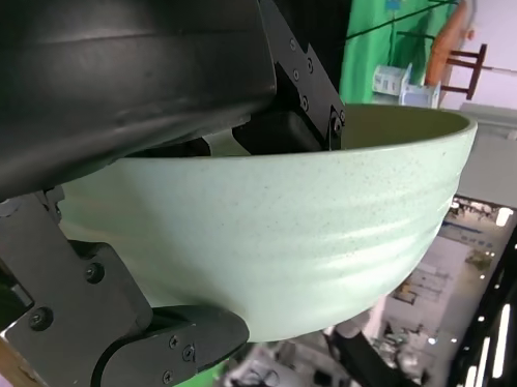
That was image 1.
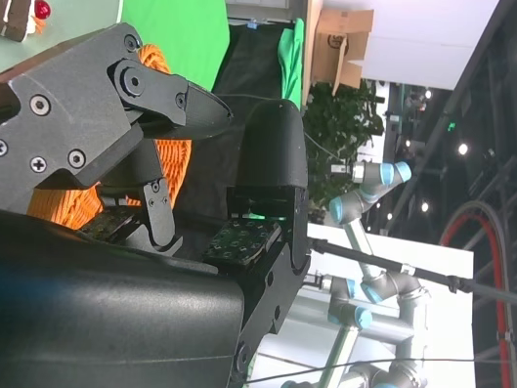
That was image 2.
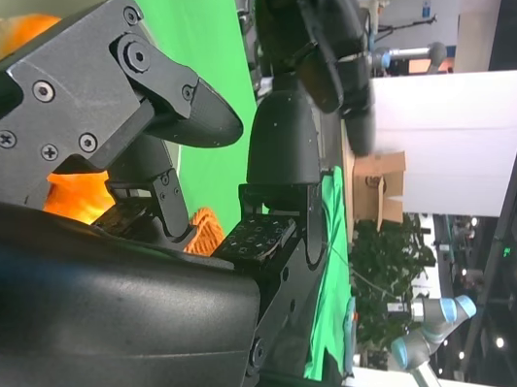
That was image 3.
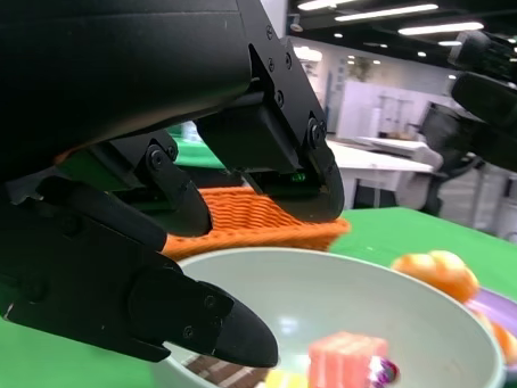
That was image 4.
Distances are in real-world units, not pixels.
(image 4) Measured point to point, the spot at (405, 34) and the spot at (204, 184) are 6.24 m apart.
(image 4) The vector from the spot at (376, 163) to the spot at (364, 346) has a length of 1.22 m.
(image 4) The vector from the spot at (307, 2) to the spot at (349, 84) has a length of 1.35 m.
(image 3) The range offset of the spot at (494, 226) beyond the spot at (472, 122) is 3.23 m.
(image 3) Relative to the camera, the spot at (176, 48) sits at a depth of 0.52 m.
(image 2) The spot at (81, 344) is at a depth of 0.07 m.
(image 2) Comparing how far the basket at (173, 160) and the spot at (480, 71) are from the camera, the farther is the spot at (480, 71).
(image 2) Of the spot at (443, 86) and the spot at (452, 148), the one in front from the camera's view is the spot at (443, 86).
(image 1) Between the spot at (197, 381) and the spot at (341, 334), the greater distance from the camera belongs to the spot at (341, 334).
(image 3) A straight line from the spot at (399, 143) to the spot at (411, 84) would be 0.40 m long.
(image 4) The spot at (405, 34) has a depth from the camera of 6.44 m.
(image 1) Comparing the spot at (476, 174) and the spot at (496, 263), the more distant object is the spot at (496, 263).
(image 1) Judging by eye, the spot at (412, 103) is 0.76 m from the camera.
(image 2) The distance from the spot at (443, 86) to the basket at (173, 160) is 2.74 m.
